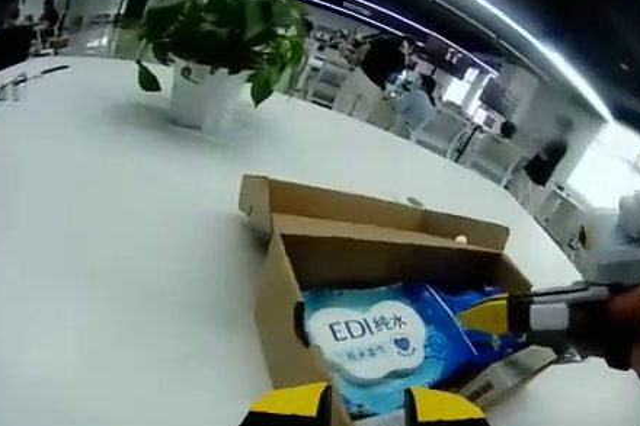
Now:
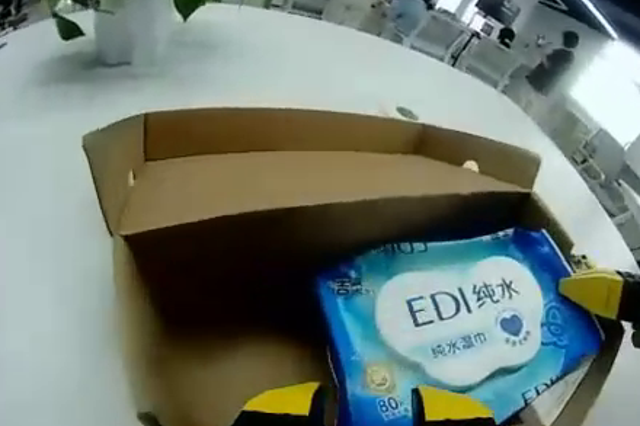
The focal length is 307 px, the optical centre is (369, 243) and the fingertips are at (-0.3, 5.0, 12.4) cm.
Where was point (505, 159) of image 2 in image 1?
[485, 232]
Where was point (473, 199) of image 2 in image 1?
[459, 255]
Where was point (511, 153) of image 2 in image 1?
[489, 227]
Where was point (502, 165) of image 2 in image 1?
[483, 236]
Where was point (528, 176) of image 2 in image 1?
[500, 242]
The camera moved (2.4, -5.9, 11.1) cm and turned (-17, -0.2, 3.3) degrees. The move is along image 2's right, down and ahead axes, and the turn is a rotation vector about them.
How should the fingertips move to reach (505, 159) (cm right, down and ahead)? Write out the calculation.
Match in image 1: (485, 232)
Lens distortion: too large to triangulate
Depth ≈ 26.9 cm
Right of the camera ≈ 13.2 cm
Down from the camera ≈ -8.2 cm
From the fingertips = (right, down, depth) - fingertips = (13.2, -8.2, 26.9) - (-0.3, 5.0, 12.4) = (13.5, -13.2, 14.5) cm
Would the fingertips close on that exact spot? no
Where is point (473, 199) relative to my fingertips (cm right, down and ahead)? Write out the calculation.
Match in image 1: (459, 255)
Lens distortion: small
Corrected for the turn = (459, 255) rotated by (17, 0.2, -3.3) degrees = (461, 157)
Shift in y = 157 - 199 = -42 px
Pixels from centre = 157 - 243 = -86 px
Depth = (focal length * move down - pixels from centre * move ahead) / shift = (307 * (-5.9) - (-86) * 11.1) / (-42) = (-1811.3 - (-954.6)) / (-42) = -856.7 / (-42) = 20.4 cm
Right of the camera ≈ 7.3 cm
Down from the camera ≈ -3.1 cm
From the fingertips = (right, down, depth) - fingertips = (7.3, -3.1, 20.4) - (-0.3, 5.0, 12.4) = (7.6, -8.1, 8.0) cm
Would the fingertips close on that exact spot? no
